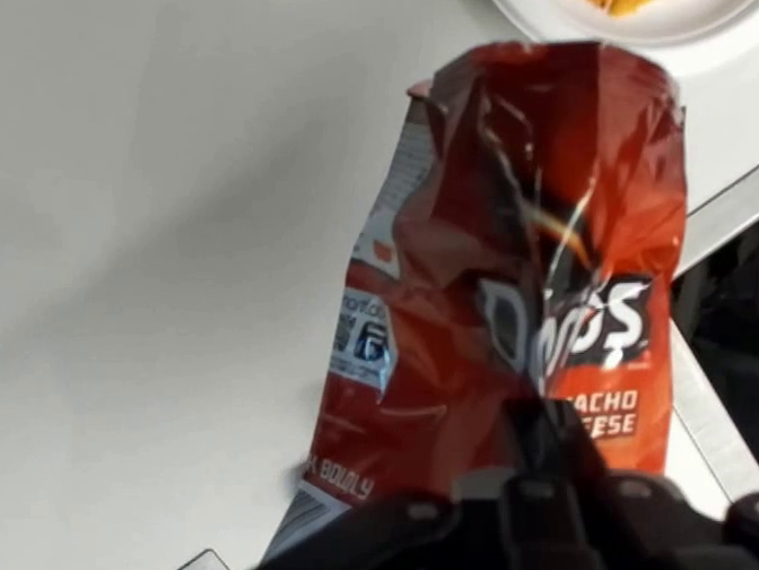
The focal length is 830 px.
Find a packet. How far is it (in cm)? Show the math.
Pixel: (434, 402)
Edges: (347, 274), (669, 364)
Size in pixels = sqrt((669 - 347)^2 + (364 - 274)^2) = 334 px
Real size ≈ 7.2 cm
Depth = focal length * real size / size in pixels = 830 * 7.2 / 334 = 17.9 cm
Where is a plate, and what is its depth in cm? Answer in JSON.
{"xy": [756, 7], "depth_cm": 30.4}
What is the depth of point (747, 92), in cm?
31.9
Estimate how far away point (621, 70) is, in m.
0.16
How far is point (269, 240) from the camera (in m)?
0.31
